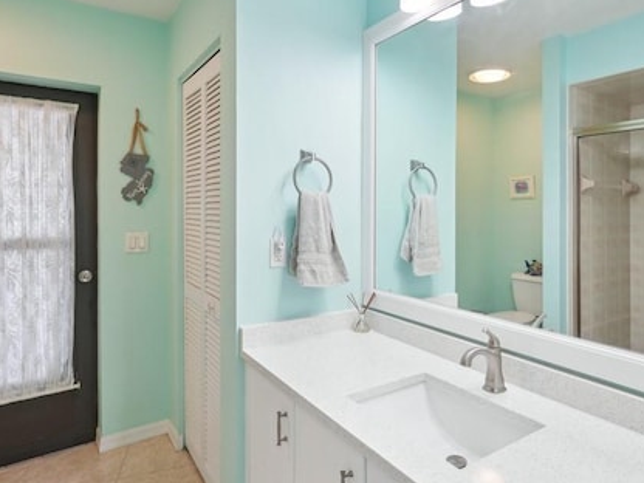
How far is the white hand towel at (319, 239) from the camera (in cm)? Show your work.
Opposite edges: (302, 191), (325, 287)
True span ≈ 38.3 cm
Span in pixels = √((325 − 302)² + (287 − 191)²) = 99 px
Focal length ≈ 430 px
Distance from the camera = focal length × true span ÷ span in pixels = 430 × 38.3 ÷ 99 = 166.4 cm
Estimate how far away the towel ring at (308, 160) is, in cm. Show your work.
Opposite edges: (301, 149), (301, 192)
True span ≈ 17.4 cm
Span in pixels = 192 − 149 = 43 px
Distance from the camera = focal length × true span ÷ span in pixels = 430 × 17.4 ÷ 43 = 174.0 cm
